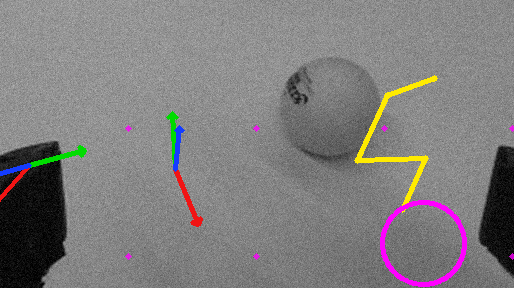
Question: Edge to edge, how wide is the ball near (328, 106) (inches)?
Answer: 1.5

